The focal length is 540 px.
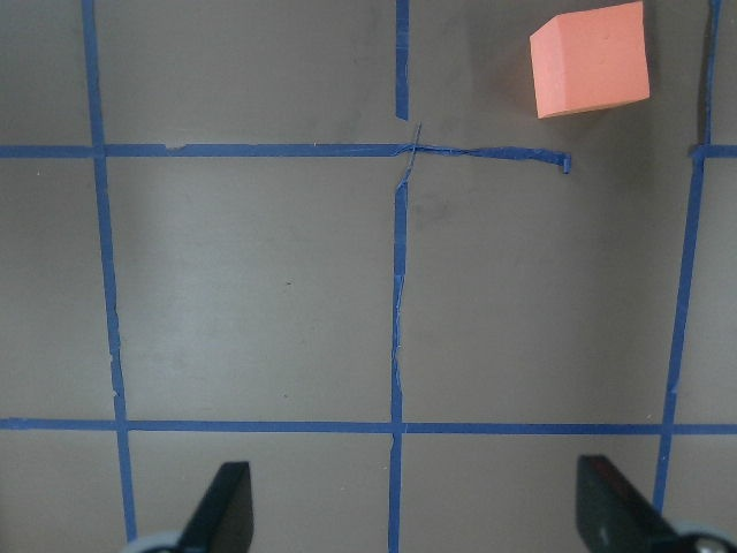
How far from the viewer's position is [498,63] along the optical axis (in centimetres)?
41.3

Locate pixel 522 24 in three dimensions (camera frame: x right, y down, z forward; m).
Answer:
(0.116, -0.194, 0.408)

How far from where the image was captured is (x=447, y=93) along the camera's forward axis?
0.418m

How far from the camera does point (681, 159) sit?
1.392 ft

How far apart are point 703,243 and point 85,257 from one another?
511 millimetres

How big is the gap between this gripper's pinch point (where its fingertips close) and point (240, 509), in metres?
0.052

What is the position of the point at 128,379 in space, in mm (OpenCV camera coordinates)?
(-211, 88, 467)

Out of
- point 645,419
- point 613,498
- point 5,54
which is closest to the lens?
point 613,498

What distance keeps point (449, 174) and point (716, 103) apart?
0.214 meters

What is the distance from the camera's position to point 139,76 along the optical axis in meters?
0.419

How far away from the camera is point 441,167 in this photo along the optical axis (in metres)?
0.429

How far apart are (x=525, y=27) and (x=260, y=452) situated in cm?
41.5

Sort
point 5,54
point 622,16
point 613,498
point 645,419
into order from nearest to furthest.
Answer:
1. point 613,498
2. point 622,16
3. point 5,54
4. point 645,419

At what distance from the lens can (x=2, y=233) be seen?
44.5 centimetres

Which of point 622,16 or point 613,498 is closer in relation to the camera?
point 613,498

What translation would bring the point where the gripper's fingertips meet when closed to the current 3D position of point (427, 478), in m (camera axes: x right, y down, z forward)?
(0.040, 0.122, 0.320)

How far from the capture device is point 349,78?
41.7 centimetres

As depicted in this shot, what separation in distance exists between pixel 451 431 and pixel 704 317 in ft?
0.766

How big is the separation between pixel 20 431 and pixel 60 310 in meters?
0.123

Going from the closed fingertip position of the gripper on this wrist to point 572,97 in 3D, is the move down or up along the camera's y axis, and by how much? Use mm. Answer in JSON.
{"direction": "up", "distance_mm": 180}

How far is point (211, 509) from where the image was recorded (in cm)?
11.9

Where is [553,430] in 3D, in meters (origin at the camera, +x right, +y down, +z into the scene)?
(0.161, 0.133, 0.469)

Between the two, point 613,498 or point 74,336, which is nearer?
point 613,498

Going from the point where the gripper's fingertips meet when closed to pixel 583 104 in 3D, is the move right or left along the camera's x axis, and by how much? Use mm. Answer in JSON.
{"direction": "right", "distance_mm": 132}

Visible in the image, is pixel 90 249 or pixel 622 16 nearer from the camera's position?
pixel 622 16

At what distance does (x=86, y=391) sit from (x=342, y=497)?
0.806ft

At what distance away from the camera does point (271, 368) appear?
463 mm
